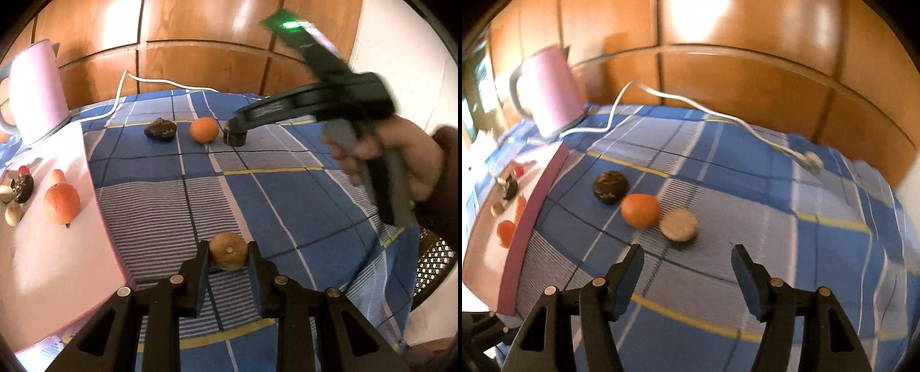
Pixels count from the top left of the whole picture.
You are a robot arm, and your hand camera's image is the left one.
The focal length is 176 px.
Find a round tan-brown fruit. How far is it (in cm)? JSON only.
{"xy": [228, 257], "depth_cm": 10.3}
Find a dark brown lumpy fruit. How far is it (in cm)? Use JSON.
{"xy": [160, 130], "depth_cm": 21.4}
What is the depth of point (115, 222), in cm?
12.8
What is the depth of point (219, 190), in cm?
17.5
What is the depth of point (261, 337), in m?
0.087
